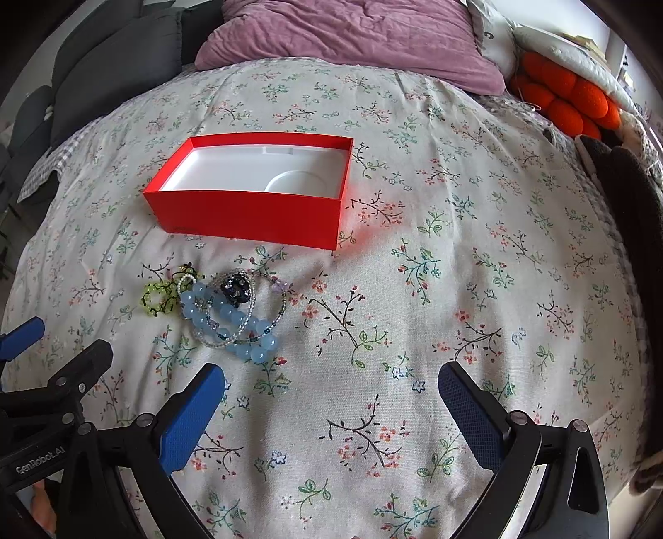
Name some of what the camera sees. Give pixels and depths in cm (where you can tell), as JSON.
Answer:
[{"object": "purple pillow", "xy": [352, 37]}, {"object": "pale blue bead bracelet", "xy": [232, 321]}, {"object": "orange knobbly cushion", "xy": [566, 108]}, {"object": "open red box", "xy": [252, 211], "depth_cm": 18.0}]

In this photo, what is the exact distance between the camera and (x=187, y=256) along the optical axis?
0.20 metres

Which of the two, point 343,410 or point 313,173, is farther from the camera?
point 313,173

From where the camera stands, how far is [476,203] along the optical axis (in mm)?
245

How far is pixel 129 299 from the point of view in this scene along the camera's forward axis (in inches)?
7.12

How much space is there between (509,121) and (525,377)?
0.51 m

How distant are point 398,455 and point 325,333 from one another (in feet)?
0.32

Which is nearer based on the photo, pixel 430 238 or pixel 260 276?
pixel 260 276

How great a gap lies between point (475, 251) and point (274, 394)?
213mm

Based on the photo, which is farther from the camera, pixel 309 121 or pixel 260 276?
pixel 309 121

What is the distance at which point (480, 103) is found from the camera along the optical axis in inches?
16.79

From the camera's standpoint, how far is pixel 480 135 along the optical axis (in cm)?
29.3

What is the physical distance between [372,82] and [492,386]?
0.46 metres

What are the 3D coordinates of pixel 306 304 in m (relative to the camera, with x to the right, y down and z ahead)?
(-0.019, 0.010, 0.185)

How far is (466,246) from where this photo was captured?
21.8 centimetres

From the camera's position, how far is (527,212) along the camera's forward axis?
24.4cm

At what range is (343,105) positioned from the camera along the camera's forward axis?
1.002ft

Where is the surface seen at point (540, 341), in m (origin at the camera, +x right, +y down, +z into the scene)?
(0.184, 0.044, 0.168)
